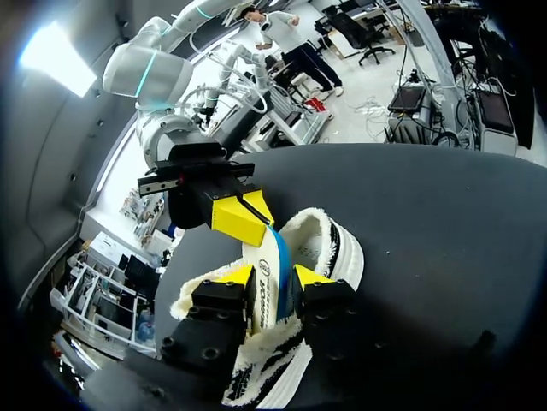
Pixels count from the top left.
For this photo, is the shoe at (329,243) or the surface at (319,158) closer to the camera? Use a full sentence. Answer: The nearer to the camera, of the shoe at (329,243) and the surface at (319,158), is the shoe at (329,243).
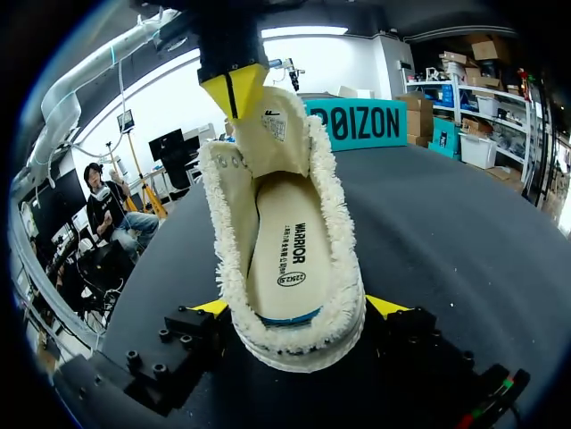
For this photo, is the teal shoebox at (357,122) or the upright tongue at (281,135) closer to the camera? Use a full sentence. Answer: The nearer to the camera, of the teal shoebox at (357,122) and the upright tongue at (281,135), is the upright tongue.
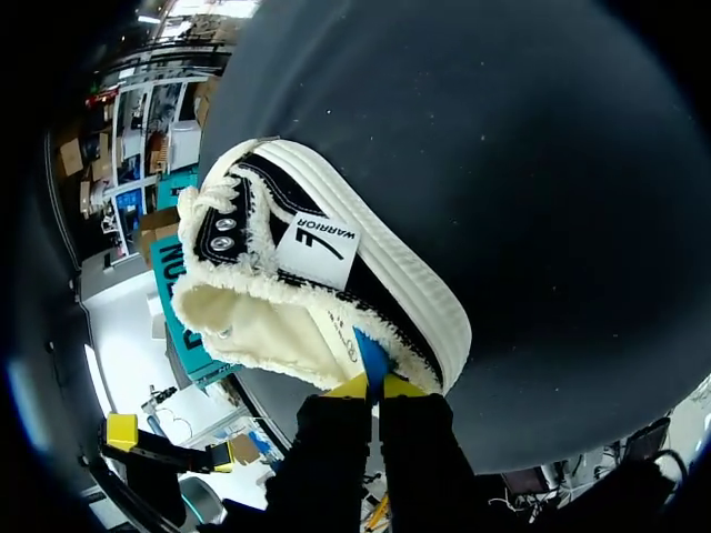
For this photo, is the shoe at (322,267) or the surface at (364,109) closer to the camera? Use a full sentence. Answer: The nearer to the camera, of the shoe at (322,267) and the surface at (364,109), is the shoe at (322,267).
